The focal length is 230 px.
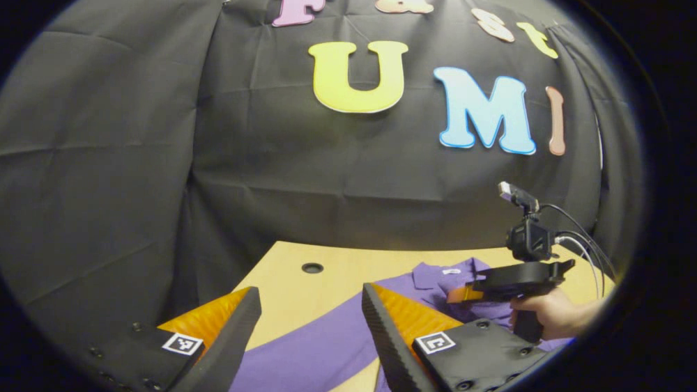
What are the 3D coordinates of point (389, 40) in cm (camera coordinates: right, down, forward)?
(19.6, -67.4, 65.8)

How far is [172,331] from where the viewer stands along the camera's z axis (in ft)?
0.20

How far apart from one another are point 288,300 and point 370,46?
0.95 metres

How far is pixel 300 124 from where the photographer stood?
724 millimetres

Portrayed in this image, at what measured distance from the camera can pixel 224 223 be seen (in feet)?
2.69

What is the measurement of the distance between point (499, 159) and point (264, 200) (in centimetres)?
88.0

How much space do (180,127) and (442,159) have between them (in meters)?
1.03

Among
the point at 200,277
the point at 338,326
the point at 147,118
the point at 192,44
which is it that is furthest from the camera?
the point at 200,277

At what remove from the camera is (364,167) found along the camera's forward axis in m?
0.72

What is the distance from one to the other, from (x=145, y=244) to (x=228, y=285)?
484 millimetres

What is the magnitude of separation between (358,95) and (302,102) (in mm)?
201

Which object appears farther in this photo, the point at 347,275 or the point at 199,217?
the point at 199,217

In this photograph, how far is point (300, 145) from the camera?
0.73m

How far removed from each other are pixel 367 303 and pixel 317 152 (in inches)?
25.97

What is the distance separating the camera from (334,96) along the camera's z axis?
27.63 inches

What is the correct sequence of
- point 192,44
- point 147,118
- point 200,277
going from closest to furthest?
point 147,118 → point 192,44 → point 200,277

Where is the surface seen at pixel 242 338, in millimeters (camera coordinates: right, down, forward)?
(-53, 92, 89)

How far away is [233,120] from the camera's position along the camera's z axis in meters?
0.75

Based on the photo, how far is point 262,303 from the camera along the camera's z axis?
37.2 cm

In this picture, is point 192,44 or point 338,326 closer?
point 338,326

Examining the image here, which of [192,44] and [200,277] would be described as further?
[200,277]

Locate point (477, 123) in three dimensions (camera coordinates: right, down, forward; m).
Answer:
(0.457, -0.271, 0.642)

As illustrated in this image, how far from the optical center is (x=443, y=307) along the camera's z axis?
39.7 centimetres
